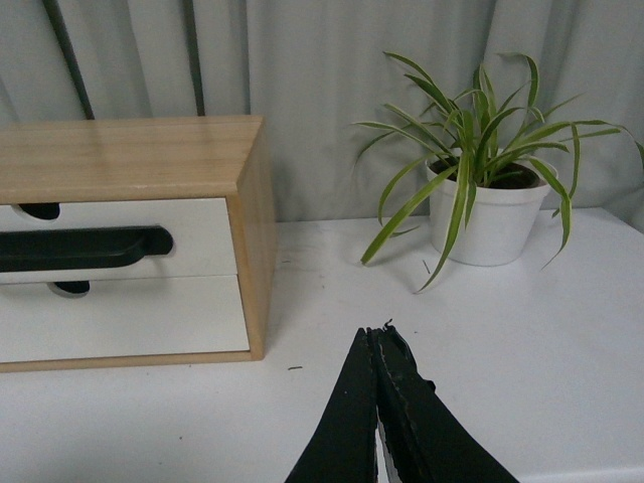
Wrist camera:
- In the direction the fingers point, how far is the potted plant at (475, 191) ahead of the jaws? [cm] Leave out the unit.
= 38.9
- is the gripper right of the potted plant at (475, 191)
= Nope.
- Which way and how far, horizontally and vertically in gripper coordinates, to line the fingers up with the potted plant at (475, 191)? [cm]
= right by 18.1 / down by 12.0
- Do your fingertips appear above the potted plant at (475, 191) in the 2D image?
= Nope.
